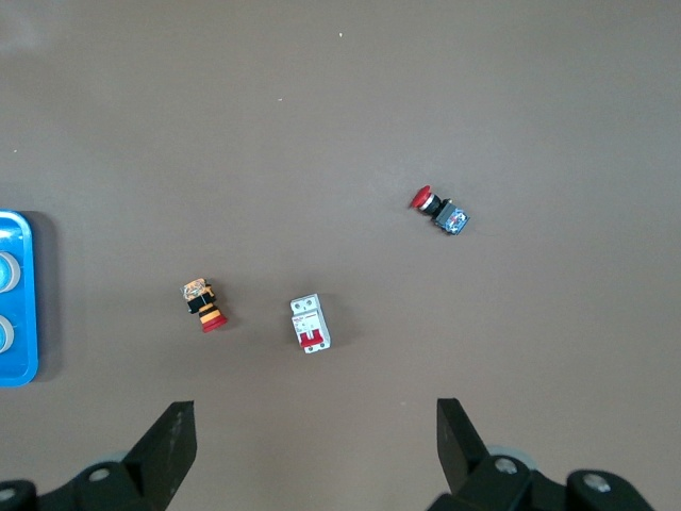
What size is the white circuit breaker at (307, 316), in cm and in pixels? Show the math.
True size ≈ 7.6 cm
Edge pixels: (302, 298), (317, 350)
Size in the image = √((317 − 302)² + (350 − 298)²) = 54 px
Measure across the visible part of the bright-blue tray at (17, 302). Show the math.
True size ≈ 25.5 cm
Edge pixels: (19, 214), (19, 385)
Size in the image = 385 − 214 = 171 px
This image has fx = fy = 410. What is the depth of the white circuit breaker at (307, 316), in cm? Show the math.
Depth = focal length × true size / size in the image = 410 × 7.6 / 54 = 57.7 cm
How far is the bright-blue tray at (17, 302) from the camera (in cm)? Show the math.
Depth = focal length × true size / size in the image = 410 × 25.5 / 171 = 61.1 cm
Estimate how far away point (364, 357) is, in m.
0.629
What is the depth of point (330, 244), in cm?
61.7
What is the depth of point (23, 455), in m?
0.649
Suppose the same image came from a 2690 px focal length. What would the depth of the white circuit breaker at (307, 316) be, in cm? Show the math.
Depth = focal length × true size / size in the image = 2690 × 7.6 / 54 = 378.6 cm
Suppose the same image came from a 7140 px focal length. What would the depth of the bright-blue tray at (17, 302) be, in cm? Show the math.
Depth = focal length × true size / size in the image = 7140 × 25.5 / 171 = 1064.7 cm
